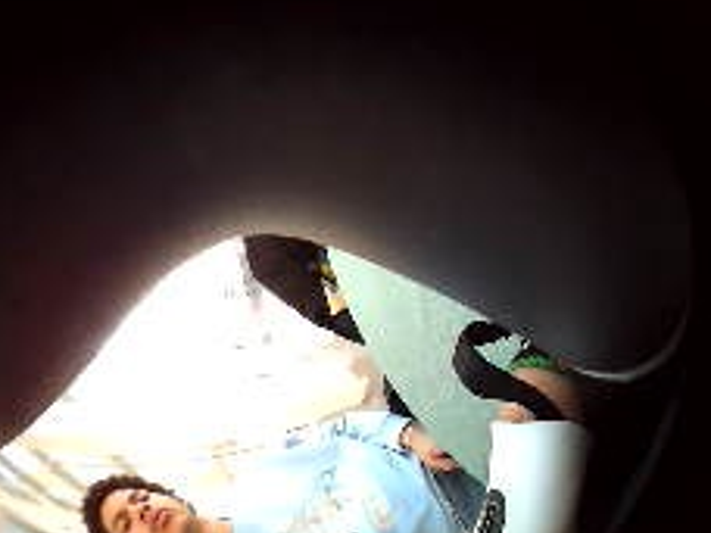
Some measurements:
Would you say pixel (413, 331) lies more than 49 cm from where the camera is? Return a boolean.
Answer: false
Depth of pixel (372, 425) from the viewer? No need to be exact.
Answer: 50 cm
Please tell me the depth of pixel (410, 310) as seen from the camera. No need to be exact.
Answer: 34 cm
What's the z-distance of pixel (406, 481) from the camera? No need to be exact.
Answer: 36 cm
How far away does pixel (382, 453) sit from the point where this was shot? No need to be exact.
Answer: 43 cm
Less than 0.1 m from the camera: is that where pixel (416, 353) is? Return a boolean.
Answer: false
